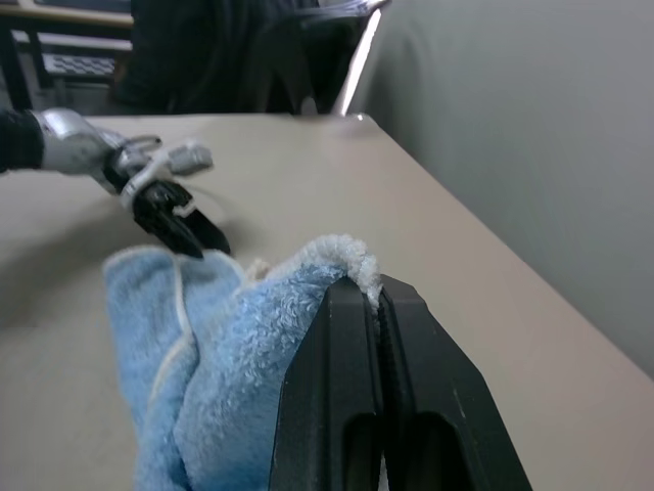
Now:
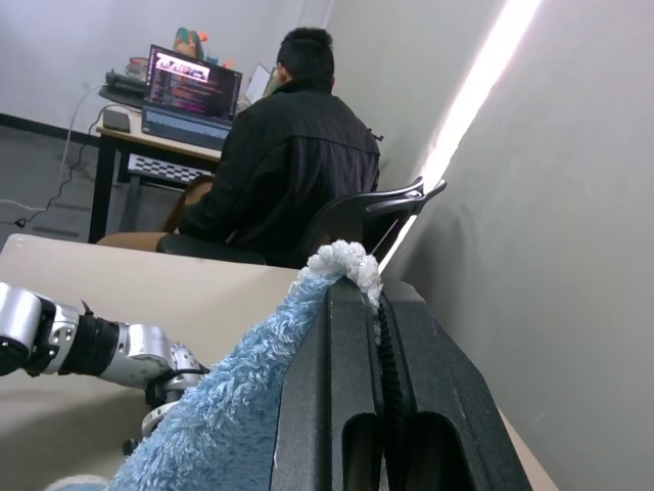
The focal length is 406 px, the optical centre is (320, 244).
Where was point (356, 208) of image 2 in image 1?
[293, 32]
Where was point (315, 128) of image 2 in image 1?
out of view
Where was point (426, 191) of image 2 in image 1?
[369, 5]
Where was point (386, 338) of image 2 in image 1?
on the gripper
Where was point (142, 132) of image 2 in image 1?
[35, 3]
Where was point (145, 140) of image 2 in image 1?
[42, 13]
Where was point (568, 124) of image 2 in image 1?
out of view
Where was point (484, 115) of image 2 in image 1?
out of view
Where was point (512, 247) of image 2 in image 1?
[467, 52]
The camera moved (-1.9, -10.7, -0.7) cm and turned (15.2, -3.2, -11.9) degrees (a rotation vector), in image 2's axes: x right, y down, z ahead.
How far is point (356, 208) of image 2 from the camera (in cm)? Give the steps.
Same point in image 1: (293, 32)
Lens distortion: small
Without the rotation = (293, 32) rotated by (-15.2, 3.2, 11.9) degrees = (347, 156)
Disparity in y = 156 − 208 = -52 px
Pixels from centre = 156 − 244 = -88 px
Depth = (focal length × move down − pixels from centre × move ahead) / disparity = (406 × (-10.7) − (-88) × (-0.7)) / (-52) = (-4344.2 − 61.6) / (-52) = -4405.8 / (-52) = 84.7 cm
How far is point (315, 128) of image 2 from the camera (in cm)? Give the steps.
Same point in image 1: out of view, so can't triangulate
Estimated depth ≈ 97.3 cm
